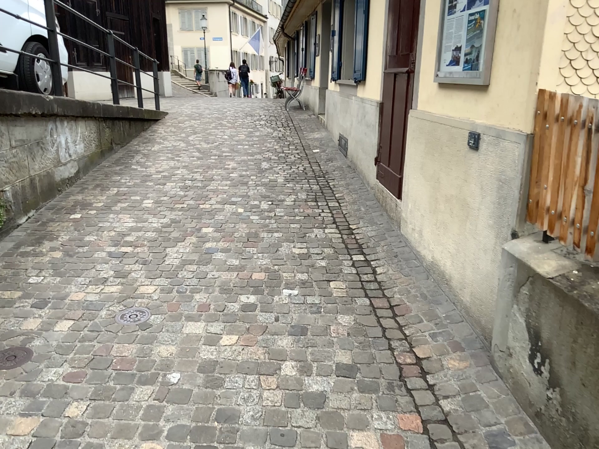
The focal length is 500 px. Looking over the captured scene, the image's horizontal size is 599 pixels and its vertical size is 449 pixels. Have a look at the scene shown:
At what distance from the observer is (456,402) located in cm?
210

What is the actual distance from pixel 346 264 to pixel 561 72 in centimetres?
182

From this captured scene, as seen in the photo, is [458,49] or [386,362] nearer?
[386,362]

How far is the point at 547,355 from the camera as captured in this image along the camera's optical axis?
1846 millimetres

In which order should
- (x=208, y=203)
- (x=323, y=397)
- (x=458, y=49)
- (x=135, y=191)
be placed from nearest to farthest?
(x=323, y=397)
(x=458, y=49)
(x=208, y=203)
(x=135, y=191)

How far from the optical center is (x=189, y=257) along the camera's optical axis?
3465 mm

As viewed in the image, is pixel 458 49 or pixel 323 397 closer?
pixel 323 397

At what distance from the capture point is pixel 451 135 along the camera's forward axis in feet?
9.36

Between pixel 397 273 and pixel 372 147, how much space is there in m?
1.99

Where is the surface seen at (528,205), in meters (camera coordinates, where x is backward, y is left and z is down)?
(-2.08, -0.98, -0.08)

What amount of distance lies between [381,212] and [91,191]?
2.83 m

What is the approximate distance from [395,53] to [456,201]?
175 centimetres

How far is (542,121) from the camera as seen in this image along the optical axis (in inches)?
77.0

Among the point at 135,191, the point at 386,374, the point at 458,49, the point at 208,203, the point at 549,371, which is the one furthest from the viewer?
the point at 135,191

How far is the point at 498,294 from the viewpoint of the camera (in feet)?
7.35

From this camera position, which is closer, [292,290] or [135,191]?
[292,290]

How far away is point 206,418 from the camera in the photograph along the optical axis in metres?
1.98

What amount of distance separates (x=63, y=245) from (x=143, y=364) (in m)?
1.69

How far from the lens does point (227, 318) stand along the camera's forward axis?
107 inches

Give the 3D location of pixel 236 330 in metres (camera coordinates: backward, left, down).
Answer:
(-2.60, 0.30, 0.55)

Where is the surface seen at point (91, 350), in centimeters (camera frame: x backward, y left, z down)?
(-240, 98, 61)

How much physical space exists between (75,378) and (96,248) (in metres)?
1.54

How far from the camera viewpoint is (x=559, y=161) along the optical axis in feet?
6.12
